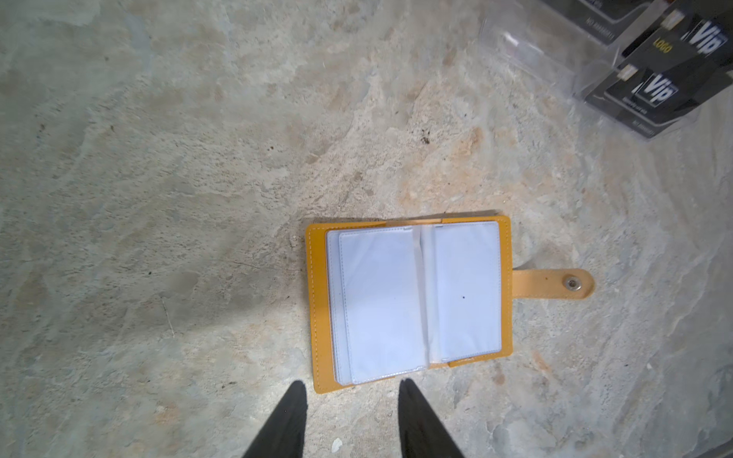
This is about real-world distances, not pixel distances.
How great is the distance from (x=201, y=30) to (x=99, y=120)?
3.04 inches

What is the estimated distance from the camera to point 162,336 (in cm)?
14.5

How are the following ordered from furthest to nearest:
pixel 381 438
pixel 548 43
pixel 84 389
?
pixel 548 43 → pixel 381 438 → pixel 84 389

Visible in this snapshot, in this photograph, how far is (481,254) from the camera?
0.200m

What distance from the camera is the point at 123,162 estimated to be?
0.477ft

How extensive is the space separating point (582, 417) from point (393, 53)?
32.2 cm

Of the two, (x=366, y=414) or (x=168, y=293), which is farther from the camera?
(x=366, y=414)

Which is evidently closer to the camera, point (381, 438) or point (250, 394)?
point (250, 394)

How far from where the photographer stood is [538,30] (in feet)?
0.761

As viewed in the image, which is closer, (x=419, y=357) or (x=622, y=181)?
(x=419, y=357)

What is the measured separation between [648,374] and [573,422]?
0.095m

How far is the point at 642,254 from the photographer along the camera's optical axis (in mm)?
256

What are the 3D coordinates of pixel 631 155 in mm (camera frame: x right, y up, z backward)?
(246, 63, -258)

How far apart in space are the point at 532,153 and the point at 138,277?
295 mm

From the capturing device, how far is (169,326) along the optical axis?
0.480 ft

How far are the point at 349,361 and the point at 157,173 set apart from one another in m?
0.163

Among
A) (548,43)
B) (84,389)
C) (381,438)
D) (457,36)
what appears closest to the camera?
(84,389)

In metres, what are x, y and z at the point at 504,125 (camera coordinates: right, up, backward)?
(0.110, 0.077, -0.219)

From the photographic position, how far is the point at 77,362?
13.3 cm

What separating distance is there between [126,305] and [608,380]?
14.89 inches

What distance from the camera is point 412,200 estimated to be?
193 mm

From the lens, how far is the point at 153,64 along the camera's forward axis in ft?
0.501

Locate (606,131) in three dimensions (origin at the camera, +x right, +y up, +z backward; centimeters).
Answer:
(21.6, 8.2, -25.1)
